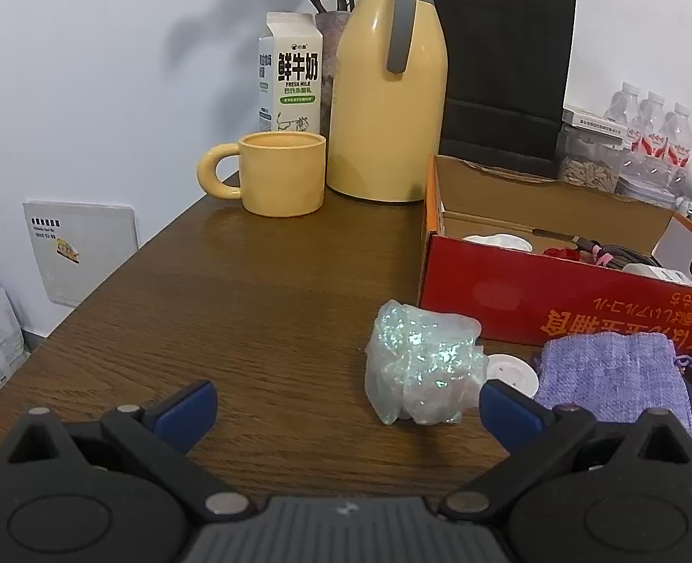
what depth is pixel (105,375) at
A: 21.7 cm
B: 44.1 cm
A: 21.7 cm
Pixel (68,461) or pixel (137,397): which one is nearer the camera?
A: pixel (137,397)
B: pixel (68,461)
B: pixel (68,461)
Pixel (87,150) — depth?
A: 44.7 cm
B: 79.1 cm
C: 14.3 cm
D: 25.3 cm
B: 79.1 cm
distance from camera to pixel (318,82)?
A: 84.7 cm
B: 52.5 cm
B: 52.5 cm
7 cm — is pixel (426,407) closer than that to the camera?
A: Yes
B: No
B: No
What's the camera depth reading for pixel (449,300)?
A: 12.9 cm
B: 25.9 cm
B: 25.9 cm
